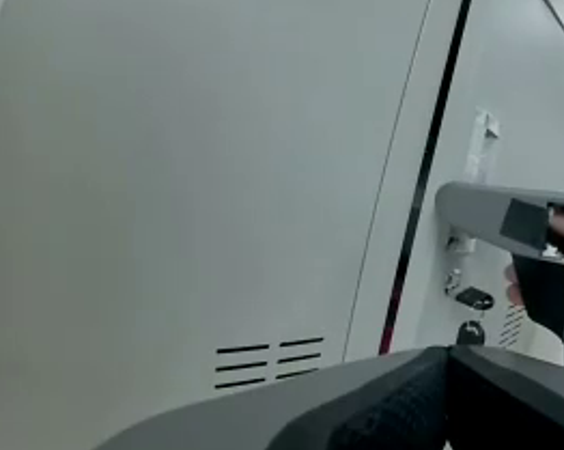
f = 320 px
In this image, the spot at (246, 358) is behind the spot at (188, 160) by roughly 1.4 in.
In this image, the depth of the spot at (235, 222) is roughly 6.7 in.
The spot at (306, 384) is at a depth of 3.4 in.
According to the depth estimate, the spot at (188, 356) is 7.0 in from the camera.
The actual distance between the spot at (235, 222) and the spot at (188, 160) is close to 1.4 in.
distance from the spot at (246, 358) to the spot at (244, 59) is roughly 6.1 in
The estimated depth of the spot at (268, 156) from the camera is 6.6 in.
